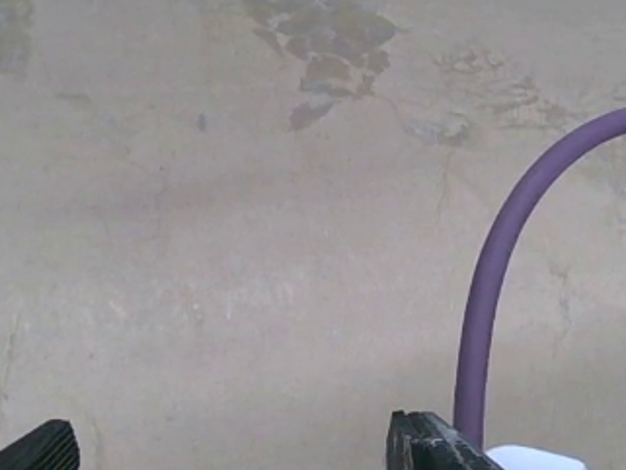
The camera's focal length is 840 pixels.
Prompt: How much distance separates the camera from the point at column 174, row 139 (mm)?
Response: about 457 millimetres

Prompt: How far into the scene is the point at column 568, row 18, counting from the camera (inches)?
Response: about 24.2 inches

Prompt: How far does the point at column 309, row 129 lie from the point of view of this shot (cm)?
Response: about 49.1 centimetres

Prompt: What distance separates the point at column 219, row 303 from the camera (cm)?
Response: about 42.3 centimetres

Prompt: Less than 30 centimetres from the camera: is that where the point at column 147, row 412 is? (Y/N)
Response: N

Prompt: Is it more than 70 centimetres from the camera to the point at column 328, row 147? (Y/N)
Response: N

